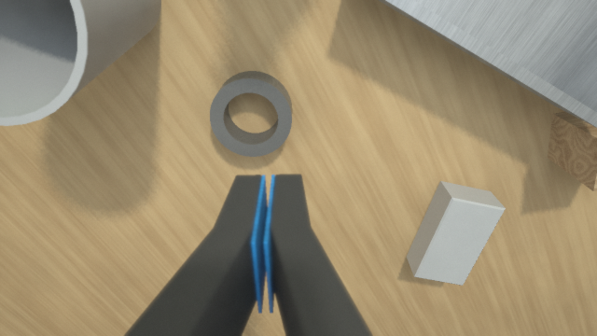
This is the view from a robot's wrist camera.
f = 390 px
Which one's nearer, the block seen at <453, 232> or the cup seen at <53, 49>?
cup
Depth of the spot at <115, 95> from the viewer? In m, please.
0.241
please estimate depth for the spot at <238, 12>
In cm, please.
22.0
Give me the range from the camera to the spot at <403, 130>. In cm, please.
25.2
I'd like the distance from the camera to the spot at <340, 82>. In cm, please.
23.8
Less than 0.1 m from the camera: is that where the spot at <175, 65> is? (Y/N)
N
